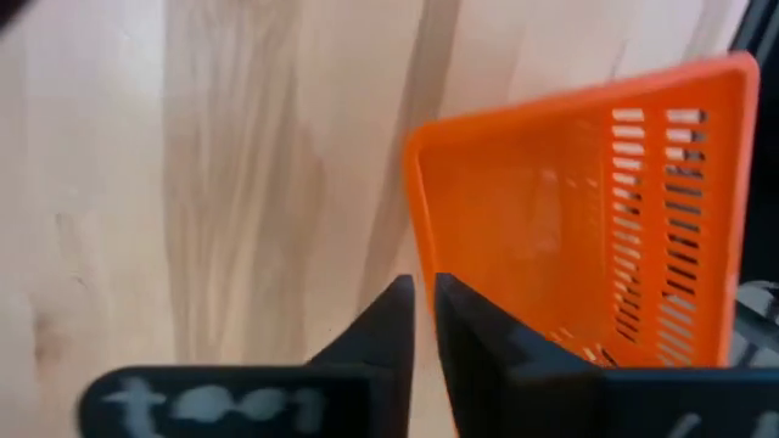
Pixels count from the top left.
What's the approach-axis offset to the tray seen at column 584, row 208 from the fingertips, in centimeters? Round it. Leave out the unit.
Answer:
9
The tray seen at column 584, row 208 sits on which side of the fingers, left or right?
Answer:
right
